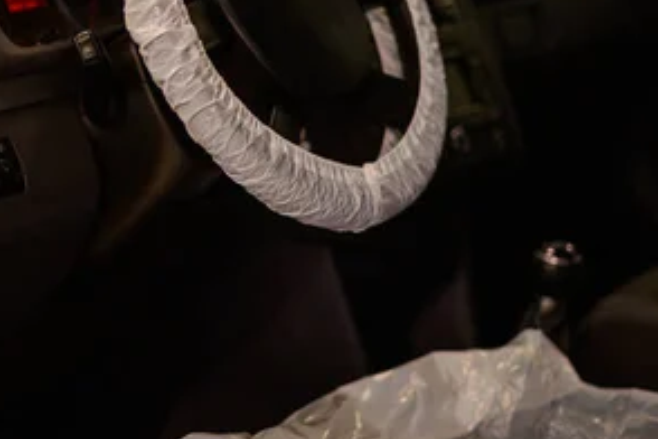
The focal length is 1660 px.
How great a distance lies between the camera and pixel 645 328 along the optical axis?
6.32 feet

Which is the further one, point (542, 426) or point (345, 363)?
point (345, 363)

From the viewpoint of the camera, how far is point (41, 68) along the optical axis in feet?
5.57

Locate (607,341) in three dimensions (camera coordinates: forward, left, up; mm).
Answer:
(1956, -323, -141)

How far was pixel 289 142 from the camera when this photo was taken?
1.62m

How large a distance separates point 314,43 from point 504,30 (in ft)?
2.97

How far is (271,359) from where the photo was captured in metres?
2.23

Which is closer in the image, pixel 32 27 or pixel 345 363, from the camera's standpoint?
pixel 32 27

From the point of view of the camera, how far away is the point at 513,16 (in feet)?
8.35

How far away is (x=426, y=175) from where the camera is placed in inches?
69.3

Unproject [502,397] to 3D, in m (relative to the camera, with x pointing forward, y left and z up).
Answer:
(1.73, -0.18, -0.18)

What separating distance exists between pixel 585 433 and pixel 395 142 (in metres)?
0.35

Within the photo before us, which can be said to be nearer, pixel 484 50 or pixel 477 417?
pixel 477 417

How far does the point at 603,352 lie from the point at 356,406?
0.39 meters

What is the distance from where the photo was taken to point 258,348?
2.23 metres

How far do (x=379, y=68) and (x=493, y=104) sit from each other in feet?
1.76

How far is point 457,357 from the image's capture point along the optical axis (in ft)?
5.70

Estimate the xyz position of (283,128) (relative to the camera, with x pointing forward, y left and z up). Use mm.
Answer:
(1665, 46, 91)

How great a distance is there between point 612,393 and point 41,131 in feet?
2.11

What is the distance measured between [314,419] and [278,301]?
56 centimetres

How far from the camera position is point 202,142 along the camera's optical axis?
1549 mm
